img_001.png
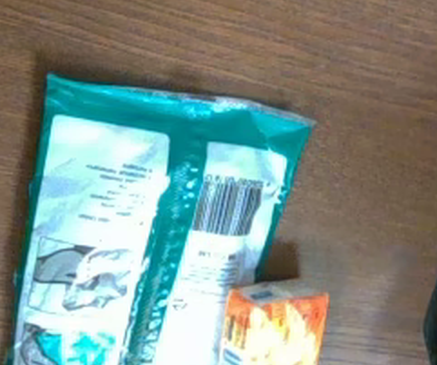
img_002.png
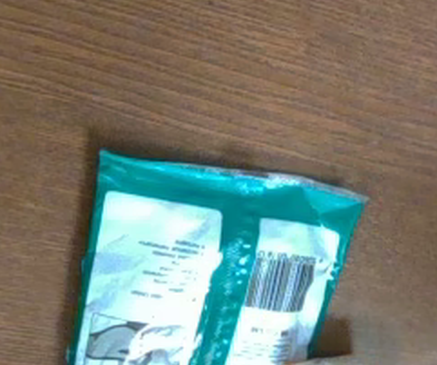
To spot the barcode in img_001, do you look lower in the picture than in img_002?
No

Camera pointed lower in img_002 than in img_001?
No

